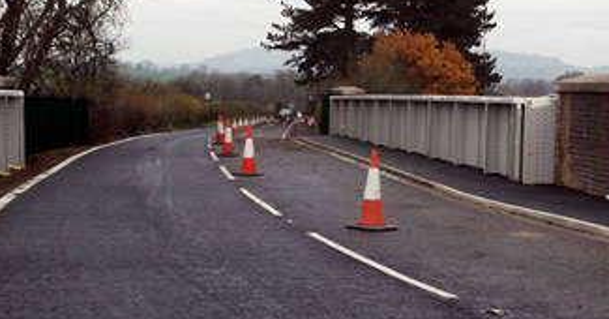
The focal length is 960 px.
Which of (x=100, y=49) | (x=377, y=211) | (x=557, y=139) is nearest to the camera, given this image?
(x=377, y=211)

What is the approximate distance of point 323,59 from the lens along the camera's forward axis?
2673 inches

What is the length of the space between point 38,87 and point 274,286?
2582cm

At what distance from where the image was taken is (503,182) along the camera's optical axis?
57.9 feet

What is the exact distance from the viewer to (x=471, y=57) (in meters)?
66.6

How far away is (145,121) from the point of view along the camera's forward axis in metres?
51.1

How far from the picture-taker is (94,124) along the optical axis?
36.9 metres

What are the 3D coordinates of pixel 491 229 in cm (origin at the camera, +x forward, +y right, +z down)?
(1202, 231, 87)

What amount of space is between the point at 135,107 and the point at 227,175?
2923cm

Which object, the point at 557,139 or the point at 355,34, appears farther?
the point at 355,34

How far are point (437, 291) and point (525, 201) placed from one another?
708 centimetres

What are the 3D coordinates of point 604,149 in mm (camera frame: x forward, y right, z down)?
(15379, 4711, -161)

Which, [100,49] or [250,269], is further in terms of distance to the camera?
[100,49]

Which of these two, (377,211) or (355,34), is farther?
(355,34)

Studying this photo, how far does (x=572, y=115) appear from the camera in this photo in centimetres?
1665

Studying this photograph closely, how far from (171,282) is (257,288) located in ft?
2.51

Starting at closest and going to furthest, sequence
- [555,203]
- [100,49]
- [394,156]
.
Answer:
[555,203]
[394,156]
[100,49]

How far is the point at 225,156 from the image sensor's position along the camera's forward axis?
25375mm

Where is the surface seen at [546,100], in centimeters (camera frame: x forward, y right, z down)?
(1733, 429, -105)

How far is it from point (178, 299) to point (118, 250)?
2530 mm

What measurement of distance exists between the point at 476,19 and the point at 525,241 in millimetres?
55553

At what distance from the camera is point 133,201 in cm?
1446

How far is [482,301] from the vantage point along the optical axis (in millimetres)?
7722
